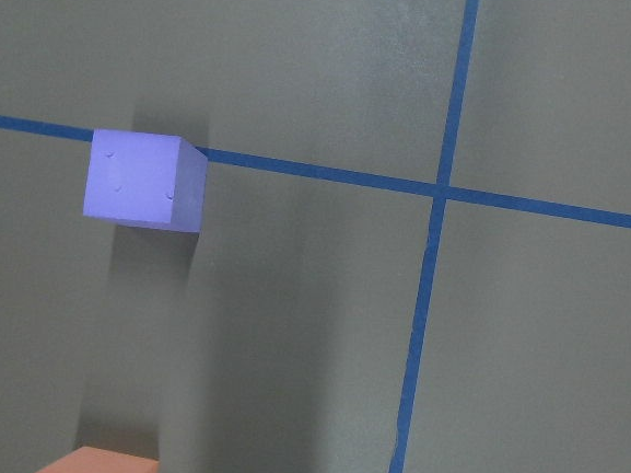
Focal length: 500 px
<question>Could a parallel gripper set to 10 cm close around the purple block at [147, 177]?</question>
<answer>Yep</answer>
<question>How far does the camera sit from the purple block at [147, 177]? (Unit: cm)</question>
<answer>34.0</answer>
